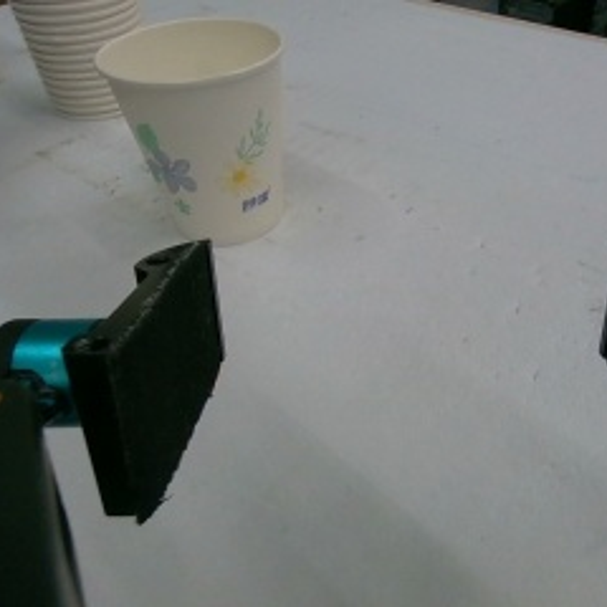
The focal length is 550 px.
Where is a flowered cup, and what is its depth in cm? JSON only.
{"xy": [201, 125], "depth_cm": 20.7}
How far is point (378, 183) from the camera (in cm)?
28.7
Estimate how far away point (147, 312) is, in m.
0.085
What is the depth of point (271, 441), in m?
0.179
